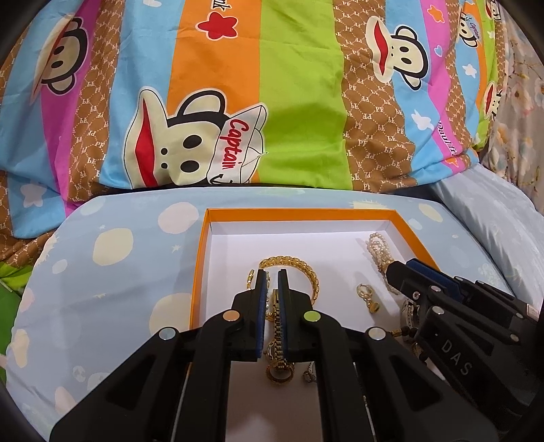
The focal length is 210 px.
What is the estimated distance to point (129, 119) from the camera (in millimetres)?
227

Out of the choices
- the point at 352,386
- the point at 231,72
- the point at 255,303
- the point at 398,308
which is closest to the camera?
the point at 352,386

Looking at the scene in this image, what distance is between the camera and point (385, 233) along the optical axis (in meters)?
0.22

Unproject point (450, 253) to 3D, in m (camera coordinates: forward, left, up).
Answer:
(0.207, -0.246, -0.045)

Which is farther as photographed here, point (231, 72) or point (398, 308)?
point (231, 72)

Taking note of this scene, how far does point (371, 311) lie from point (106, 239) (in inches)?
10.57

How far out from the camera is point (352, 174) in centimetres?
31.0

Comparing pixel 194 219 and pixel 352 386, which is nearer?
pixel 352 386

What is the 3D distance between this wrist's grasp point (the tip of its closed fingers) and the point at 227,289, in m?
0.05

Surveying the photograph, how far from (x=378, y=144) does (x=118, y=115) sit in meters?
0.42

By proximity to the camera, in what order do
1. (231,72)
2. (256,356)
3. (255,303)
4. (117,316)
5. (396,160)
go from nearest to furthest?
(256,356), (255,303), (117,316), (231,72), (396,160)

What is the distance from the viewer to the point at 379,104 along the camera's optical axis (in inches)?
12.28

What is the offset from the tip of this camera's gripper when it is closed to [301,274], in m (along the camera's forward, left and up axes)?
(0.041, -0.025, -0.011)

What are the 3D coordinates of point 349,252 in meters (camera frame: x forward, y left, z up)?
(0.197, -0.077, -0.031)

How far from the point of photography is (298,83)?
0.886 ft

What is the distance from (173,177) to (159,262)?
148 mm

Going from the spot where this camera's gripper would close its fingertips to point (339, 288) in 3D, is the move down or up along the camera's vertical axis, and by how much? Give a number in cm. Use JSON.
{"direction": "down", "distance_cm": 2.3}

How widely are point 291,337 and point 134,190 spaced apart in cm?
31.2

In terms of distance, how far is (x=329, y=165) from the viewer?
0.30m

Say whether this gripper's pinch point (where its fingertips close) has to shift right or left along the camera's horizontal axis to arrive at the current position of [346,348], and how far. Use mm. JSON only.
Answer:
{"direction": "right", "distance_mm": 26}

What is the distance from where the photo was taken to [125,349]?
0.10m

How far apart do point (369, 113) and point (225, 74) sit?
253mm

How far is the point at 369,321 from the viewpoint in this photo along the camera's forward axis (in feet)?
0.46

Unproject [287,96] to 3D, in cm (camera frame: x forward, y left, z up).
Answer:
(27.1, -2.3, 18.4)

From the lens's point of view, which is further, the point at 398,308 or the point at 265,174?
the point at 265,174

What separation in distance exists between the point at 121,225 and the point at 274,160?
21.7cm

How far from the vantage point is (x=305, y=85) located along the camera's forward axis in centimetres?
27.2
